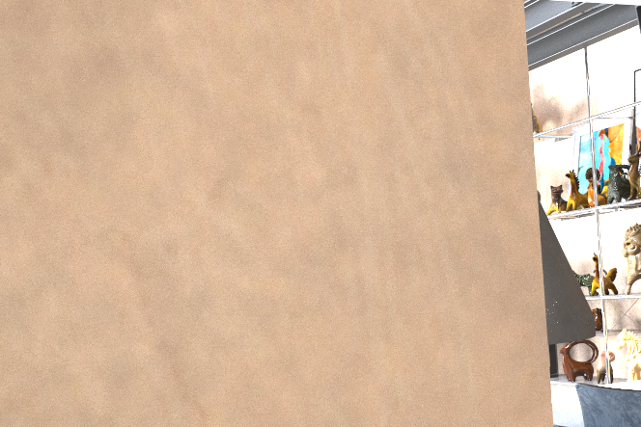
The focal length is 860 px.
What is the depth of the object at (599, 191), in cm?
556.8
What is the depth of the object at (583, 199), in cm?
573.4
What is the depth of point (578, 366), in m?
5.80
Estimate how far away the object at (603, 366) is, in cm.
563.9
